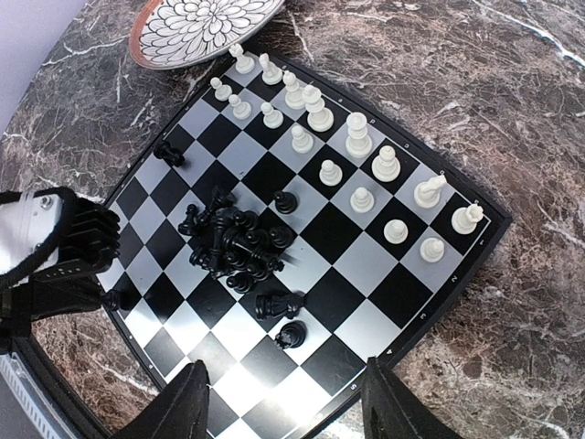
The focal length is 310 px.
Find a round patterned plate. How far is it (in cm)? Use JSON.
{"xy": [175, 34], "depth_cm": 31.9}
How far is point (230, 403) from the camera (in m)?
0.202
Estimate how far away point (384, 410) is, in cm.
7.4
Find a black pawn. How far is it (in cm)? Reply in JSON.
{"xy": [242, 283], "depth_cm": 21.0}
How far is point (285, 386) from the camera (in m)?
0.195
